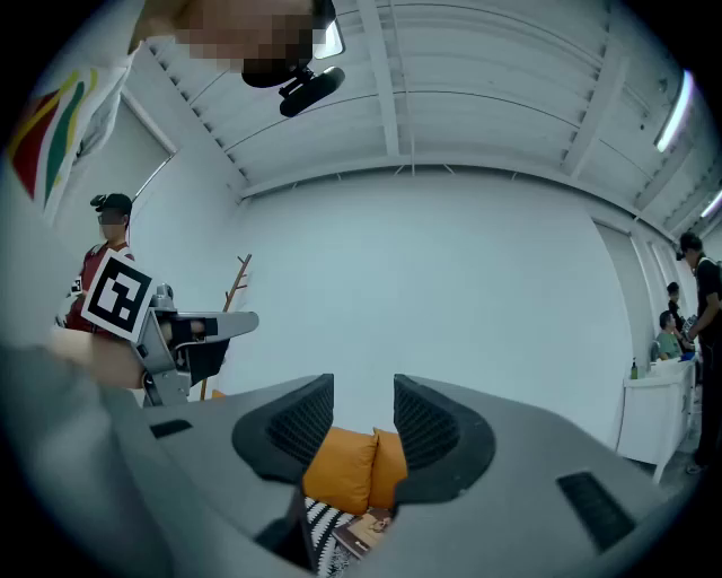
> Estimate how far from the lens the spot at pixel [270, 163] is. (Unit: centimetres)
Estimated at 159.1 cm.
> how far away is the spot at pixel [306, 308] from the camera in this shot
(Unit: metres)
I'd say 1.102 m.
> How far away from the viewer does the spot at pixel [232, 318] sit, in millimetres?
About 168 mm.
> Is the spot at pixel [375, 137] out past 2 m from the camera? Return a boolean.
False
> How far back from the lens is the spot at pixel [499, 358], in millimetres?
Somewhere near 741 mm.
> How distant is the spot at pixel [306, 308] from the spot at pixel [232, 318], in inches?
38.0 in
